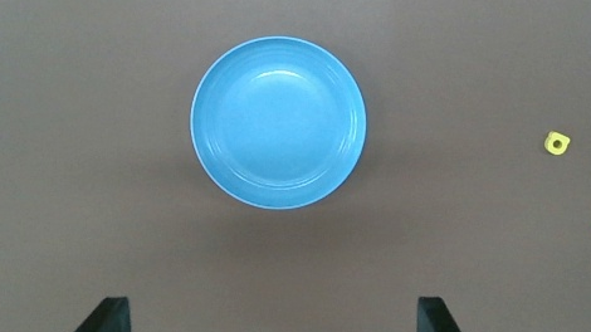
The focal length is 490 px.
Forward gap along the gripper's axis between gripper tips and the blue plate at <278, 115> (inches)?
approx. 16.1 in
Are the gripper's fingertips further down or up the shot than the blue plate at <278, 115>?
down
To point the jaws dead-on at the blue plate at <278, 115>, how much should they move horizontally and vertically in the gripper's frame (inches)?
0.9 in to the left / 1.4 in up
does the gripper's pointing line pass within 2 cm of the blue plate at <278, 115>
no
